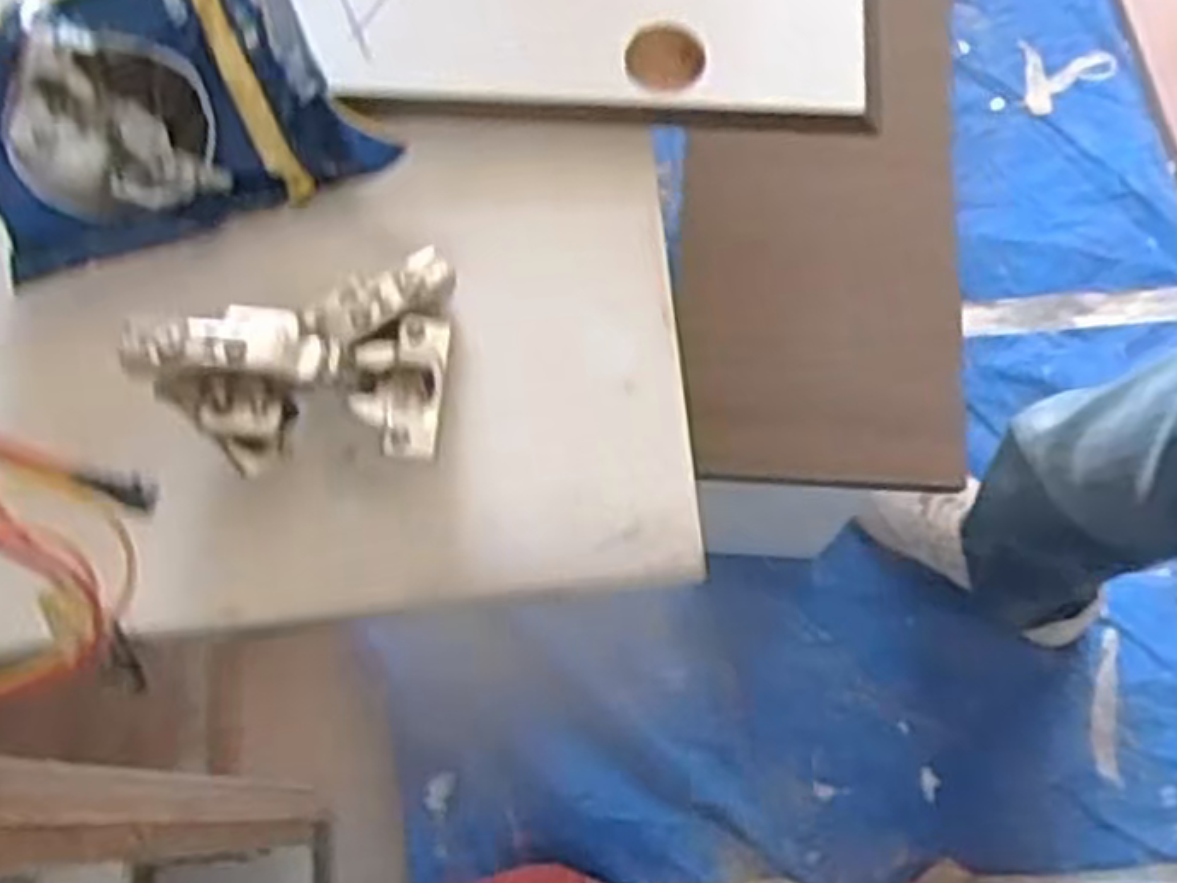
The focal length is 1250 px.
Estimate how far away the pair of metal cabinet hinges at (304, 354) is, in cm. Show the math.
Edges: (125, 371), (456, 278)
True size ≈ 13.4 cm
Size in the image = sqrt((456 - 125)^2 + (371 - 278)^2) = 344 px
Depth = focal length * true size / size in the image = 1250 * 13.4 / 344 = 48.7 cm
